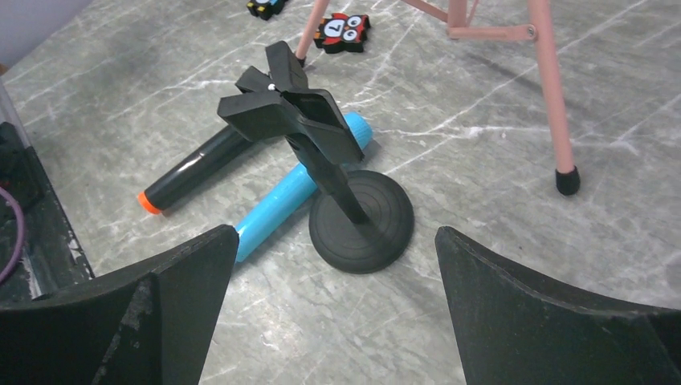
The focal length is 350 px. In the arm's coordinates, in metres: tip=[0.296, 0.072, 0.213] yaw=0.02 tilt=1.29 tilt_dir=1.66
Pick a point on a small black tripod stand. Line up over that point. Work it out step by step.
Small black tripod stand: pixel (362, 210)
Where the gripper would land: (394, 295)
Offset right in the picture ≈ -0.021 m
Offset up in the picture ≈ 0.075 m
Picture right, in the arm's axes = (cos(yaw), sin(yaw)) = (cos(0.02), sin(0.02)) = (1.000, 0.020)
Picture up, in the arm's axes = (-sin(yaw), cos(yaw)) = (-0.020, 1.000)
Move = offset right * picture right + offset up * picture up = -0.021 * (1.000, 0.020) + 0.075 * (-0.020, 1.000) = (-0.023, 0.075) m
Goal = tip + move = (0.296, 0.072) + (-0.023, 0.075) = (0.273, 0.147) m
Length of the move = sqrt((-0.023)^2 + 0.075^2) = 0.078 m
Lined up to begin with (within 0.02 m)? 0.078 >= 0.02, so no
